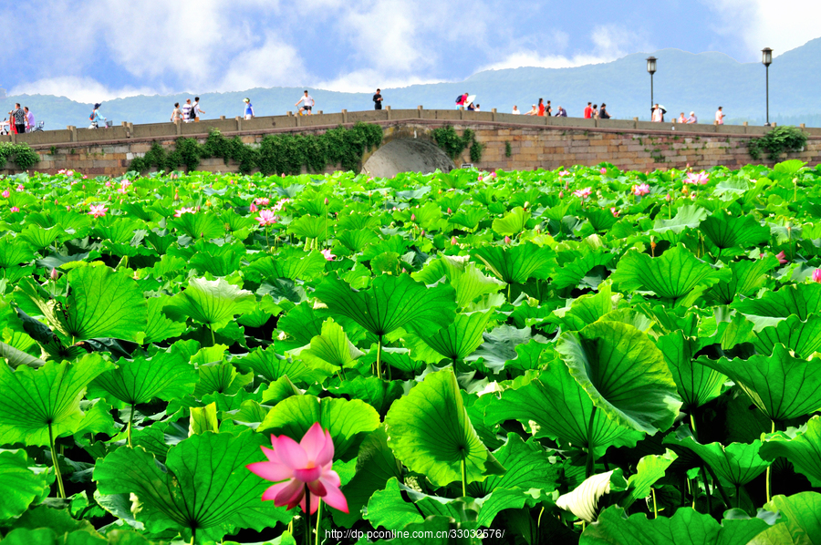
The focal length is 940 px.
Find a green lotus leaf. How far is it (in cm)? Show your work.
Location: (390, 303)
Edges: (314, 293), (454, 309)
Apparent size = √((454 − 314)² + (309 − 293)²) = 141 px
Real size ≈ 47.0 cm
Depth = focal length × real size ÷ apparent size = 940 × 47.0 ÷ 141 = 313.3 cm
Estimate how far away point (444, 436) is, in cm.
305.5
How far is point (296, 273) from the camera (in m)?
3.31
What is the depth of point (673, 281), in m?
3.22
